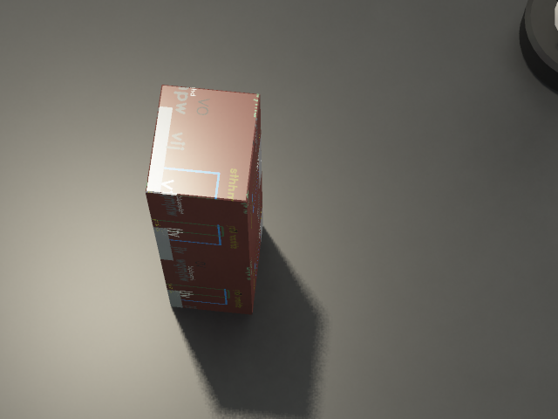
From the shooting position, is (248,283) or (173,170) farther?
(248,283)

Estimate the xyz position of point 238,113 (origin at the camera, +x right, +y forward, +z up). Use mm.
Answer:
(-24, 858, 58)

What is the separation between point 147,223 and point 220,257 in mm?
151

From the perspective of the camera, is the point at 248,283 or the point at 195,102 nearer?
the point at 195,102

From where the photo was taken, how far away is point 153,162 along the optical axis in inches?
33.32

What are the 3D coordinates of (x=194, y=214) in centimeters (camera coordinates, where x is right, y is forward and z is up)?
(-5.1, 86.5, -0.3)

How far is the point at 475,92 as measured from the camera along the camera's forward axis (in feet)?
3.65

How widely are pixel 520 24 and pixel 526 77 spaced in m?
0.04

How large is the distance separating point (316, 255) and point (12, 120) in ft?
0.85

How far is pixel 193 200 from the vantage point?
84.4cm

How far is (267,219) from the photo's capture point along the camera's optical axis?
42.26 inches

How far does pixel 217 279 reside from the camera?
3.208 feet

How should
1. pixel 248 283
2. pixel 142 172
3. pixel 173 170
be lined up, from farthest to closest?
pixel 142 172 → pixel 248 283 → pixel 173 170

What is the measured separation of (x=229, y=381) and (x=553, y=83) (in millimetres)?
341

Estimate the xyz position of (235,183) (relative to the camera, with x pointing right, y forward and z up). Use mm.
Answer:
(-26, 842, 15)

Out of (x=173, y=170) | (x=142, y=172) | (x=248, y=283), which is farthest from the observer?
(x=142, y=172)

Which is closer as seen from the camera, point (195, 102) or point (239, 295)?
point (195, 102)

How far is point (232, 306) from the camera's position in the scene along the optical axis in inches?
40.63

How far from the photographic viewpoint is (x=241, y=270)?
0.95 meters

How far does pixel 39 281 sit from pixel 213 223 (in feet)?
0.75

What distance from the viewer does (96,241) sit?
1067 millimetres

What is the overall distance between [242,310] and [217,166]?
0.22 meters

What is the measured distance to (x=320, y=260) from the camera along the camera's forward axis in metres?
1.06
